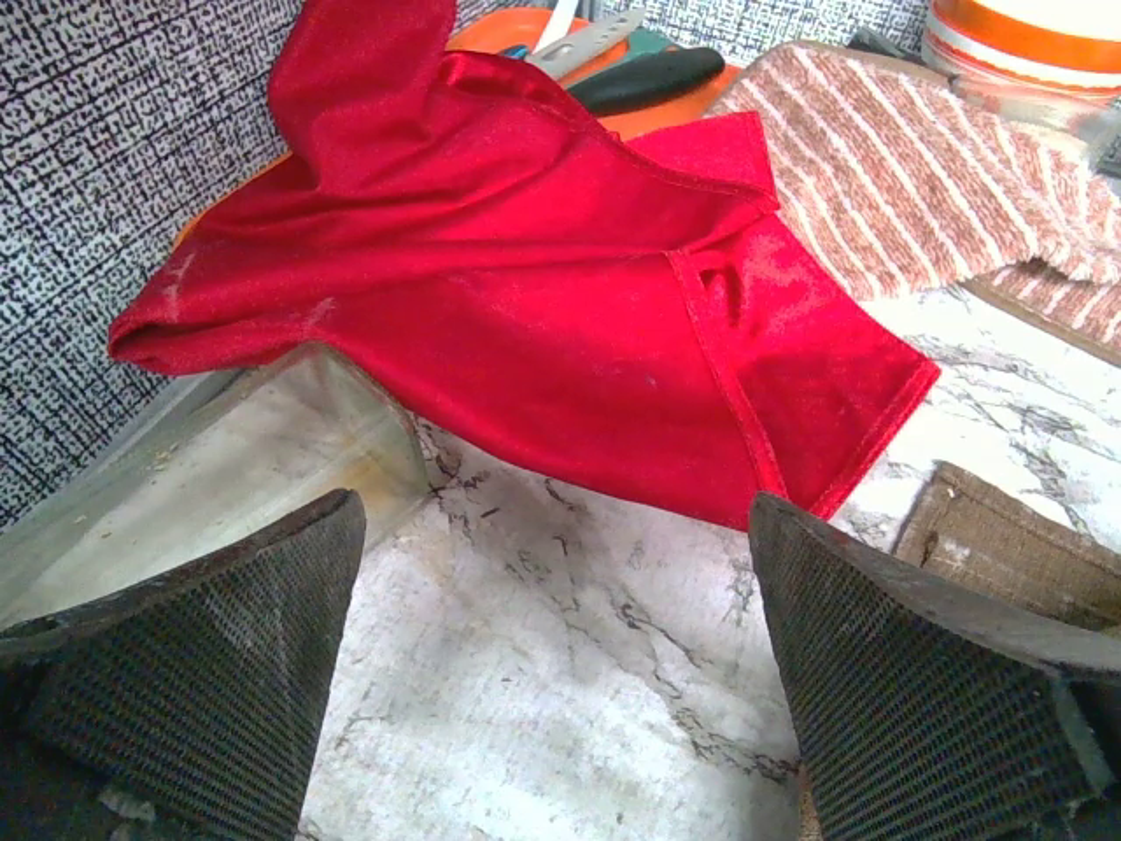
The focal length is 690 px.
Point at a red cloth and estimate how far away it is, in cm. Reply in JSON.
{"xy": [601, 307], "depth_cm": 23.4}
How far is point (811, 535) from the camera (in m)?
0.113
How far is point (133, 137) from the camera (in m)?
0.272
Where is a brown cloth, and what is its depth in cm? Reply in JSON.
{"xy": [913, 191], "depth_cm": 30.5}
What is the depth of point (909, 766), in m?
0.080
